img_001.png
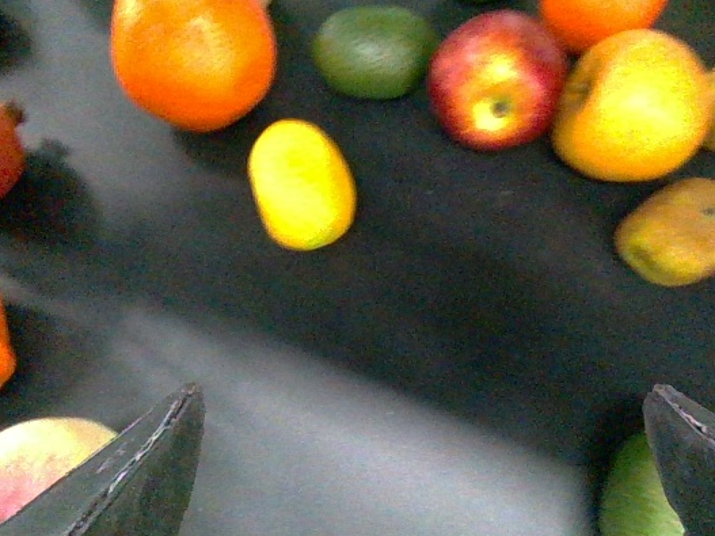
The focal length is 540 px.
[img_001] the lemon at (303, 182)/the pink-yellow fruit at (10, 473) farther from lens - the lemon
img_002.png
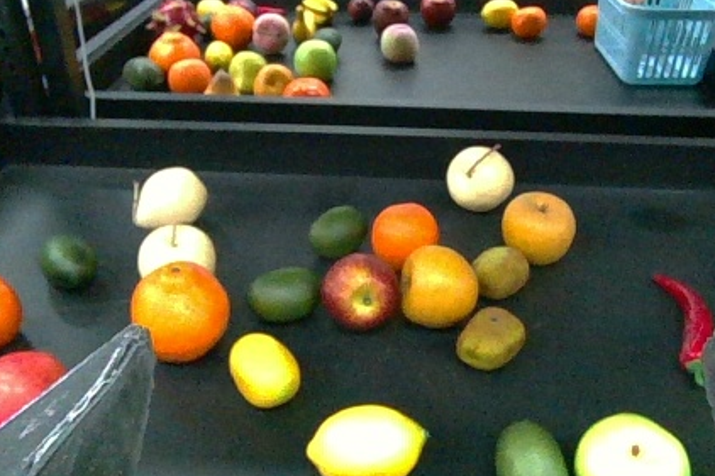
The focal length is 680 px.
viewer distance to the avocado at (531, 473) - 525 millimeters
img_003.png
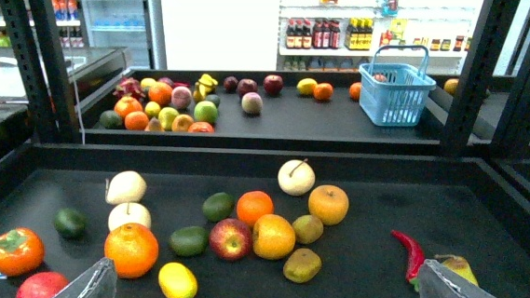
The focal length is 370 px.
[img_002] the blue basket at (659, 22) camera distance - 1398 millimeters
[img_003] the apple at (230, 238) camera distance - 702 millimeters
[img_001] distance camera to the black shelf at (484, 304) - 325 millimeters
